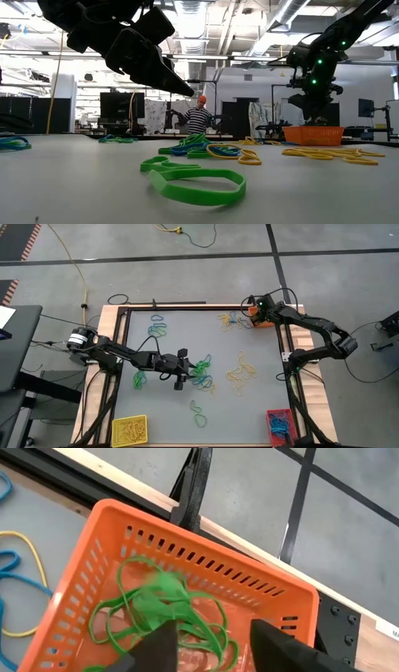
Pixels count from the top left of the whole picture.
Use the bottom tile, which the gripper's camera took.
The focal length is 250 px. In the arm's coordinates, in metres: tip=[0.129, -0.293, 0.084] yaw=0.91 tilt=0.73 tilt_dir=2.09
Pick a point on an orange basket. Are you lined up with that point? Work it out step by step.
Orange basket: at (95, 541)
Going straight down, the gripper lands at: (169, 643)
Offset right in the image ≈ -0.056 m
Offset up in the image ≈ 0.050 m
Image right, in the arm's axes = (cos(yaw), sin(yaw)) = (cos(0.91), sin(0.91)) = (0.614, 0.790)
Image up, in the arm's axes = (-sin(yaw), cos(yaw)) = (-0.790, 0.614)
Move = offset right × image right + offset up × image up = -0.056 × (0.614, 0.790) + 0.050 × (-0.790, 0.614) = (-0.074, -0.014) m
New position = tip + move = (0.129, -0.293) + (-0.074, -0.014) = (0.055, -0.307) m
Length of the move = √((-0.074)² + (-0.014)²) = 0.075 m
Lined up (within 0.02 m)? 0.075 ≥ 0.02, so no
